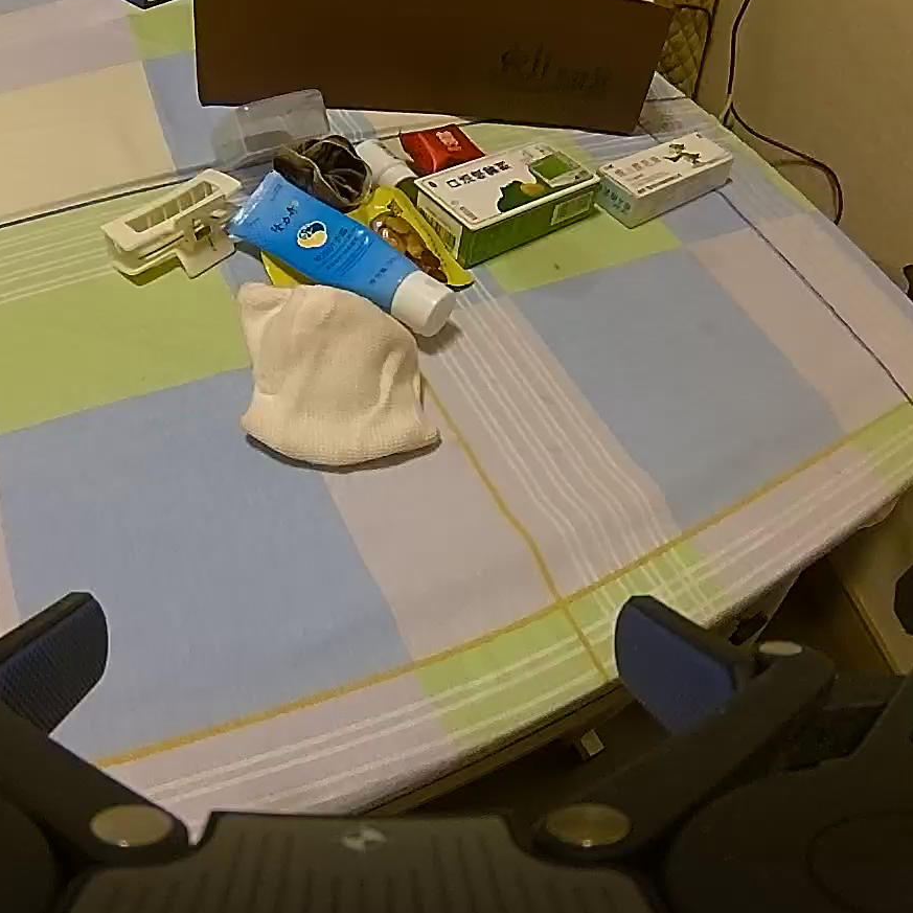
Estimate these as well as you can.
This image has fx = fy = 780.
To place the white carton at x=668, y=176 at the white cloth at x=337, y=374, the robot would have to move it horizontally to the left in the image.
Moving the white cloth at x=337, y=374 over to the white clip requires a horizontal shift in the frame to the left.
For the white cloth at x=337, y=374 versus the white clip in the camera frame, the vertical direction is down.
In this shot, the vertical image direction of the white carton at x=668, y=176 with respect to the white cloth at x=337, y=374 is up.
